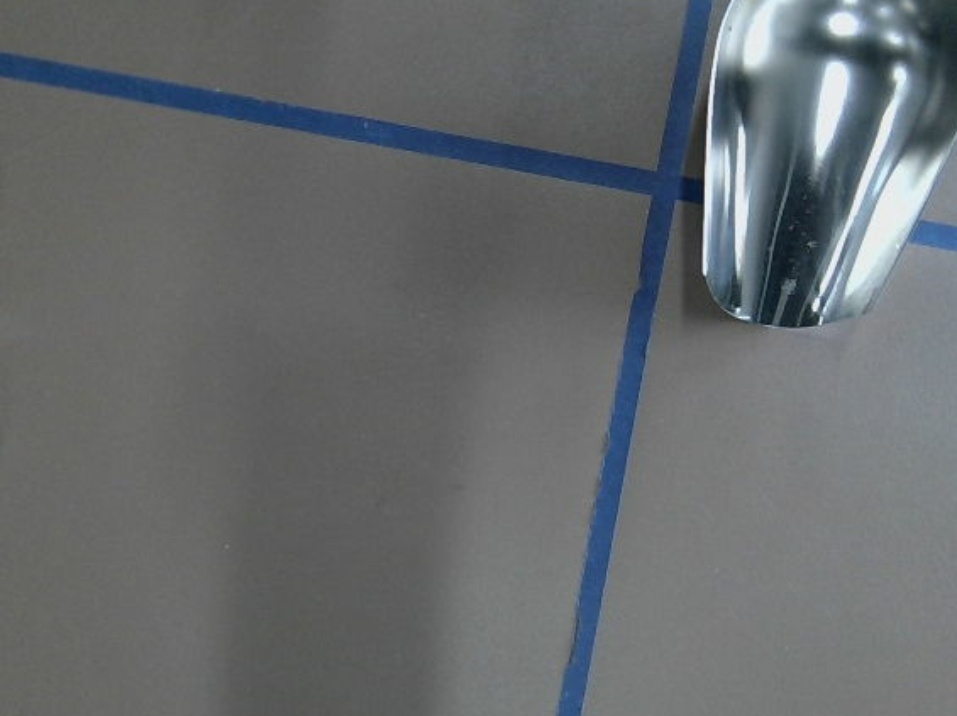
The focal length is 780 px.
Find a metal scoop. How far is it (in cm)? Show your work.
Position in the image: (849, 58)
Edges: (709, 133), (951, 145)
Apparent size = sqrt((951 - 709)**2 + (145 - 133)**2) = 242 px
Actual size ~ 9.0 cm
Distance from the camera = focal length * actual size / apparent size = 780 * 9.0 / 242 = 29.0 cm
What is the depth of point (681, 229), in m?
0.325
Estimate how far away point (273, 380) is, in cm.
32.3
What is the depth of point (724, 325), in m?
0.326
